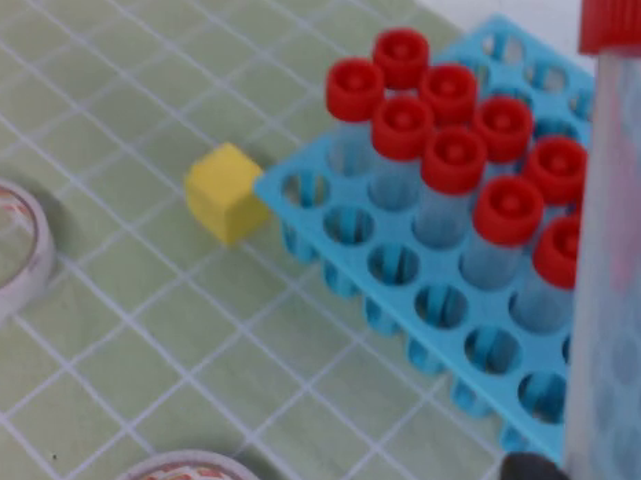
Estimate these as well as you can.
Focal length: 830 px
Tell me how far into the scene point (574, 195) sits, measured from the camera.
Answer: Around 39.2 cm.
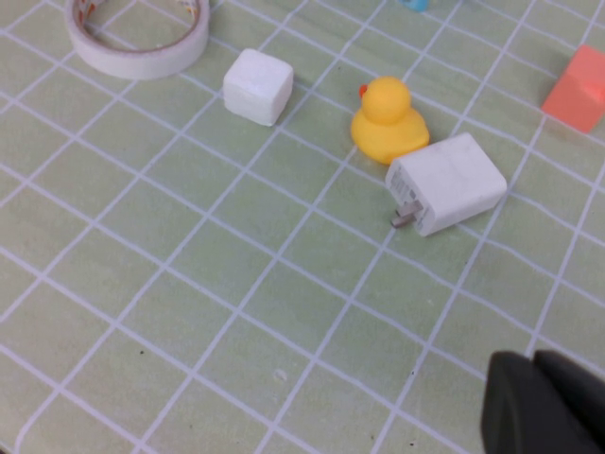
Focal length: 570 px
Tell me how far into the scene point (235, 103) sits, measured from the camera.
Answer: Around 37.6 cm.
